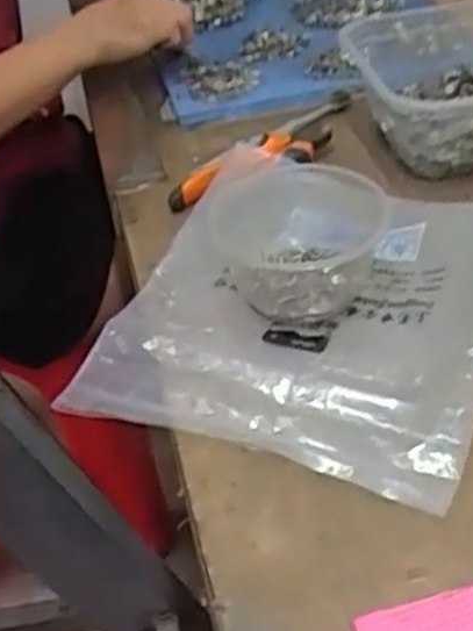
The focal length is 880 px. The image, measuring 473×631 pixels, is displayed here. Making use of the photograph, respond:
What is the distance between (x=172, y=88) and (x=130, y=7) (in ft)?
0.27

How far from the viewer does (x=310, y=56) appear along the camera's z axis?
855 millimetres

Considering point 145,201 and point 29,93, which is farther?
point 29,93

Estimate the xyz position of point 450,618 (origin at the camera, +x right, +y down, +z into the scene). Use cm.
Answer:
(9.4, 13.4, 38.4)

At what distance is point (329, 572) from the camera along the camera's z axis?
0.42m

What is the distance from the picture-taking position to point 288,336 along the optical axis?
0.55 metres

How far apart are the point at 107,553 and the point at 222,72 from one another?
506 millimetres

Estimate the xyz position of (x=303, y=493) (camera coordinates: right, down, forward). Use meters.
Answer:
(0.035, 0.093, 0.457)

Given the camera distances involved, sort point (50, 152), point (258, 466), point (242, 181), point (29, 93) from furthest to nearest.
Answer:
point (50, 152)
point (29, 93)
point (242, 181)
point (258, 466)

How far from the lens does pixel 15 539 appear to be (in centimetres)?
89.9

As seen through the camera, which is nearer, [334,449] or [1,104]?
[334,449]

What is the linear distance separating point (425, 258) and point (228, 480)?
21.7 centimetres

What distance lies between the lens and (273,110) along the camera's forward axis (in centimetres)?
78.4

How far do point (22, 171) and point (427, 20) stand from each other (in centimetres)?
45.2

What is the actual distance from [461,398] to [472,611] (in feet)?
0.45

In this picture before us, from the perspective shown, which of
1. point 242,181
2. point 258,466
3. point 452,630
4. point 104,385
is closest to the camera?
point 452,630

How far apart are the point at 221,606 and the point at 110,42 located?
0.58m

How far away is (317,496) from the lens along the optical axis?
17.88 inches

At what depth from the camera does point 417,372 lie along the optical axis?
0.52m

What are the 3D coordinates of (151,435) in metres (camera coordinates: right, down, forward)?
(-0.114, 0.162, 1.191)

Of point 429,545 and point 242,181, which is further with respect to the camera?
point 242,181

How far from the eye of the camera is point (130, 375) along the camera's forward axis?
0.54 metres

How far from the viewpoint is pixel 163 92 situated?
800mm
